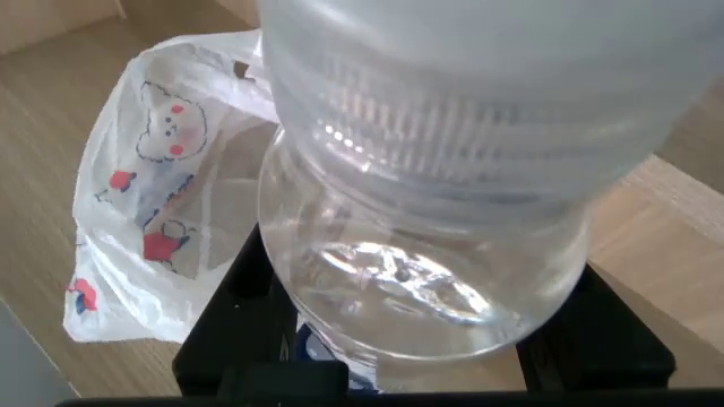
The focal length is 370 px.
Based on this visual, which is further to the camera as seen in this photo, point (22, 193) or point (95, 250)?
point (22, 193)

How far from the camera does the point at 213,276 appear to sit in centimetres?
37.9

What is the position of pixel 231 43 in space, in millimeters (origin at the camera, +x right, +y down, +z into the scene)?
(-132, -162, 373)

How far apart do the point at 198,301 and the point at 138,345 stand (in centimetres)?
12.7

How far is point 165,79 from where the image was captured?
0.369m

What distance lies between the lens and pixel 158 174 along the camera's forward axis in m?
0.401

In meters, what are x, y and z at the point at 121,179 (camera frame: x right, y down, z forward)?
(-0.229, -0.022, 0.351)

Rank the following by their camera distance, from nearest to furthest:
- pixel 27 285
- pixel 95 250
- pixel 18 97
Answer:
pixel 95 250, pixel 27 285, pixel 18 97

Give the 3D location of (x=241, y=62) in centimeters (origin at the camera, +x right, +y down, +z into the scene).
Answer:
(-12.5, -14.6, 38.5)

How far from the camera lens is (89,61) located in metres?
0.502

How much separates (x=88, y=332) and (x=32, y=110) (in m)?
0.346

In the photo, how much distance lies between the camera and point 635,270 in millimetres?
421

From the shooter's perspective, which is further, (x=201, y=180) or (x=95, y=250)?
(x=201, y=180)

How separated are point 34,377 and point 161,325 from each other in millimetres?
166

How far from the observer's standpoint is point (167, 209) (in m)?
0.402

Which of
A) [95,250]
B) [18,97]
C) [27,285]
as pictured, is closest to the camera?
[95,250]

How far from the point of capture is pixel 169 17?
565mm

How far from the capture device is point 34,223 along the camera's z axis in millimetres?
378

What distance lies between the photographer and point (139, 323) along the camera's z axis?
10.36 inches

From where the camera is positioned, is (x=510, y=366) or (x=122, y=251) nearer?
(x=122, y=251)

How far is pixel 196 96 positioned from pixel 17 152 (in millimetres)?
218

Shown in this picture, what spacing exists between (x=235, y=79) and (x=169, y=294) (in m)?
0.230

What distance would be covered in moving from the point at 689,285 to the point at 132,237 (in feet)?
1.770
